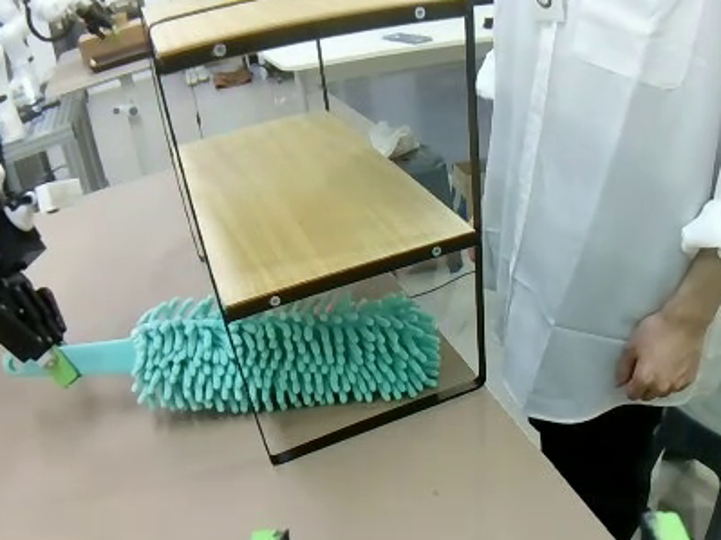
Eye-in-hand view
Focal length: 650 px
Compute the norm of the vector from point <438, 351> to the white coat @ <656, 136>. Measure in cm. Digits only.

28.3

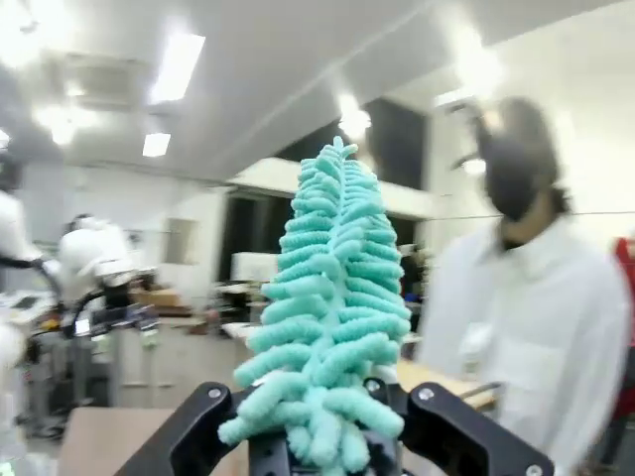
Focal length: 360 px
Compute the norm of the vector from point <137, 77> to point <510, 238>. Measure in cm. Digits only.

317.5

